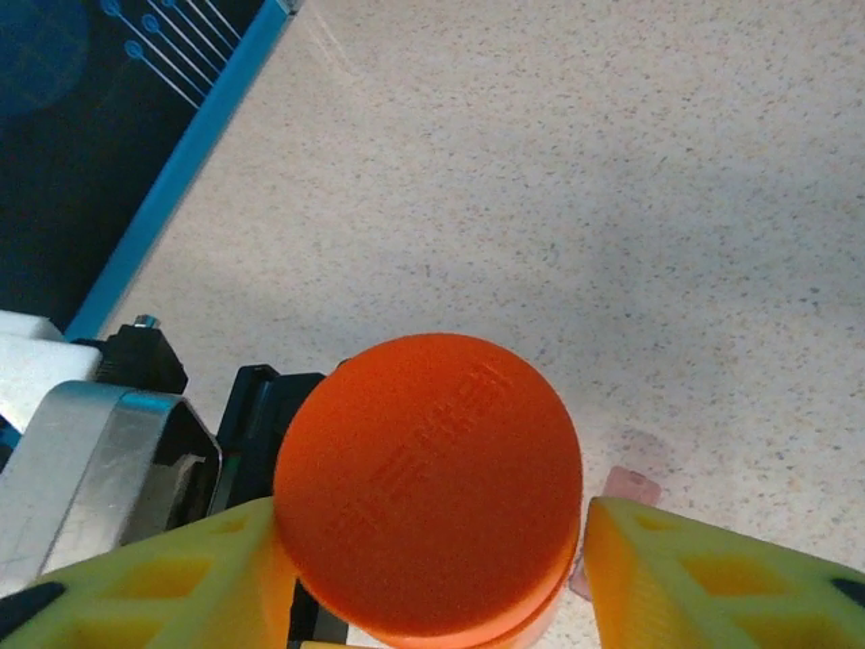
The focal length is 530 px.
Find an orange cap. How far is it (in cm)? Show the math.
Position in the image: (427, 486)
Edge pixels: (275, 491), (580, 491)
Size in pixels = 580 - 275 = 305 px
Real size ≈ 4.8 cm
Distance from the camera = focal length · real size / size in pixels = 530 · 4.8 / 305 = 8.3 cm
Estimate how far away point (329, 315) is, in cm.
46.4
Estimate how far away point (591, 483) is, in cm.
33.6
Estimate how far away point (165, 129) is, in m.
0.644
